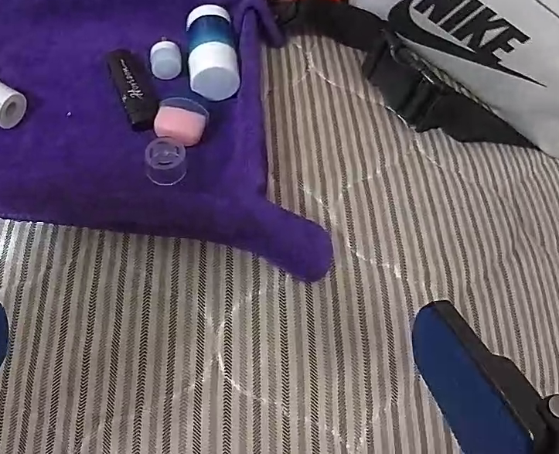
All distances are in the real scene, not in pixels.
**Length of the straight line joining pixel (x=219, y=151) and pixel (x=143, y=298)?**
Pixel (x=219, y=151) and pixel (x=143, y=298) are 0.113 m apart.

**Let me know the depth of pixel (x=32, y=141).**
The estimated depth of pixel (x=32, y=141) from the camera is 0.302 m.

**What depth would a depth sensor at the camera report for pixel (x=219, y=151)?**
Measured from the camera, pixel (x=219, y=151) is 0.318 m away.

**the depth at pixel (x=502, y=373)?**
In camera coordinates, pixel (x=502, y=373) has a depth of 0.083 m.

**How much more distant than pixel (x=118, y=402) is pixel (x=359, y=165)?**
With pixel (x=118, y=402) set to zero depth, pixel (x=359, y=165) sits at 0.098 m.

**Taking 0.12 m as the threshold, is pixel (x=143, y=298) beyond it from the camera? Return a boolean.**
true

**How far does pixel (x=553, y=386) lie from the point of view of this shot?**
The distance between the camera and pixel (x=553, y=386) comes out to 0.276 m.

